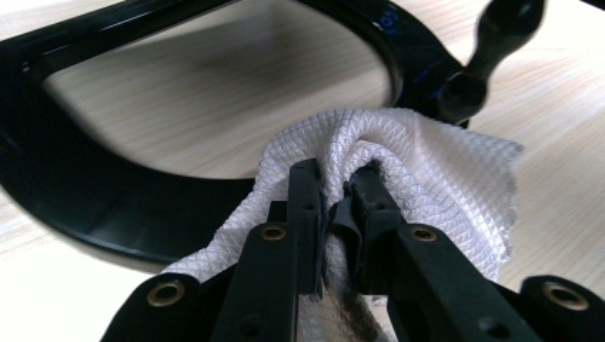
greater camera distance (point 229,111, point 346,274)	Point 229,111
estimated depth of point 441,94	16 centimeters
range point 441,94 to point 346,274	12 centimeters
